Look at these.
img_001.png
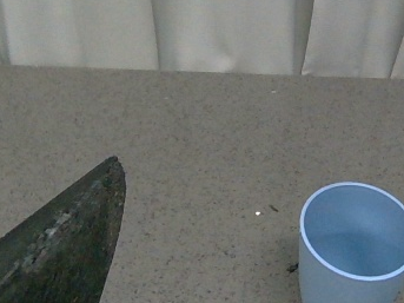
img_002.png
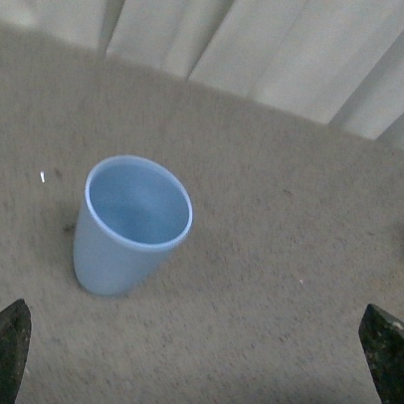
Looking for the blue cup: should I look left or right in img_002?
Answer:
Left
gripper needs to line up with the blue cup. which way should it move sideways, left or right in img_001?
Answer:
Right
